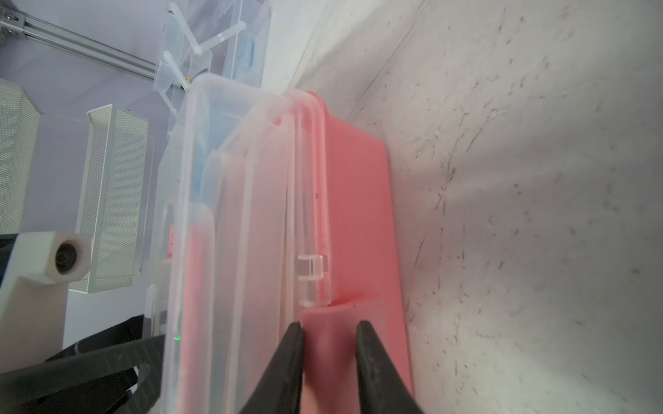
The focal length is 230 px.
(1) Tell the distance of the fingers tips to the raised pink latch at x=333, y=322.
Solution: About 1.0 cm.
